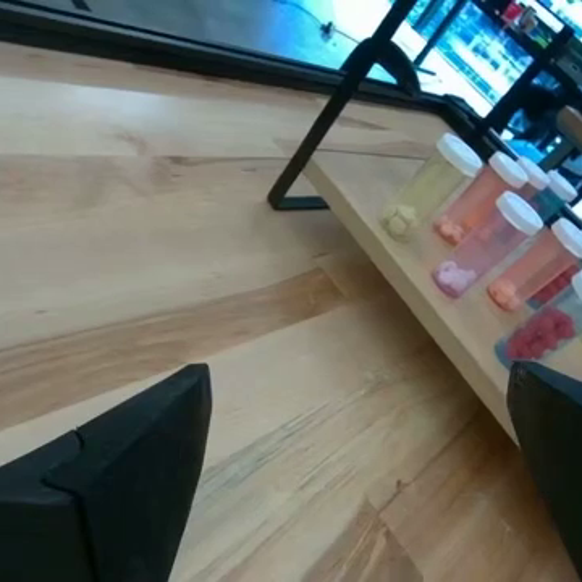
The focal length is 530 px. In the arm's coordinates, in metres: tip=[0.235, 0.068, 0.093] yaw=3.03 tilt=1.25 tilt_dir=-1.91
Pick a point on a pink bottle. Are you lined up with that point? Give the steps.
Pink bottle: pixel (513, 223)
Where the gripper would land if lowered straight down: (160, 557)
Offset right in the picture ≈ 0.114 m
Offset up in the picture ≈ 0.154 m
Picture right, in the arm's axes = (cos(yaw), sin(yaw)) = (cos(3.03), sin(3.03)) = (-0.994, 0.111)
Picture up, in the arm's axes = (-sin(yaw), cos(yaw)) = (-0.111, -0.994)
Move = offset right × picture right + offset up × picture up = 0.114 × (-0.994, 0.111) + 0.154 × (-0.111, -0.994) = (-0.130, -0.140) m
Goal = tip + move = (0.235, 0.068) + (-0.130, -0.140) = (0.105, -0.072) m
Length of the move = √((-0.130)² + (-0.140)²) = 0.191 m
Lined up (within 0.02 m)? 0.191 ≥ 0.02, so no
